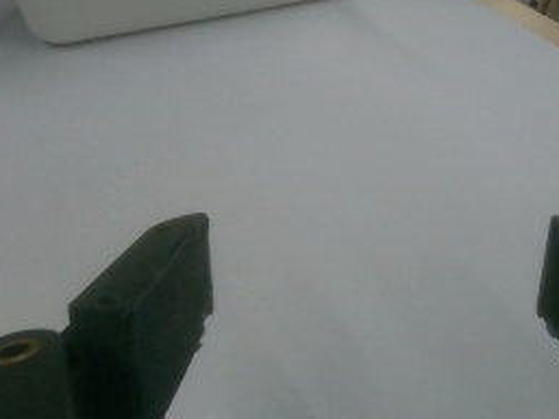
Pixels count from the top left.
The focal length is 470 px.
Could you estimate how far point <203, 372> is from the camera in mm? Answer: 184 millimeters
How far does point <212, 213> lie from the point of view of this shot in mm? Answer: 239 millimeters
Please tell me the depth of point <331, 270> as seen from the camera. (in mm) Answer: 217 millimeters
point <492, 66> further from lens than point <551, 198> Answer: yes
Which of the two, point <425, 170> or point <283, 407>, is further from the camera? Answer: point <425, 170>
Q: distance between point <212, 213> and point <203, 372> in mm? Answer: 82 millimeters
